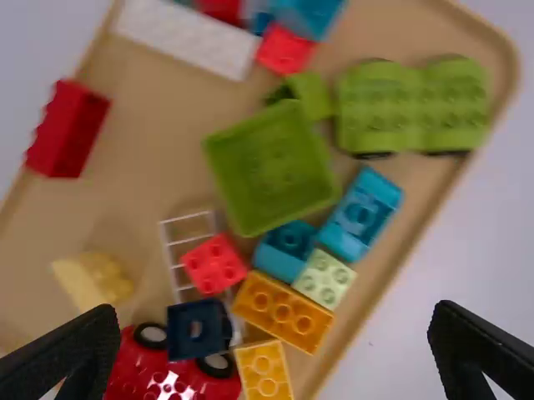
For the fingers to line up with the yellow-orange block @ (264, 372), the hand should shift 0.7 cm to the left.
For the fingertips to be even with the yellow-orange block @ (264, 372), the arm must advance 7.9 cm.
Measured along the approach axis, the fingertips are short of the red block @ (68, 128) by 14.0 cm.
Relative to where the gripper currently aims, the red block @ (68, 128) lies 13.5 cm to the left and 2.4 cm up.
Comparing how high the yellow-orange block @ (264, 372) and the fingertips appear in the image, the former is lower.
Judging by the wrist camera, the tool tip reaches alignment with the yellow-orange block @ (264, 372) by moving down.
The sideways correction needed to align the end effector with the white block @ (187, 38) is 6.0 cm to the left.
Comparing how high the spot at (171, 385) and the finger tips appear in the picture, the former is lower.
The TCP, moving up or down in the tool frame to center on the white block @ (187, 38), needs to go 7.6 cm up.
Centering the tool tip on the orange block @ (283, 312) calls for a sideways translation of 0.6 cm to the right.
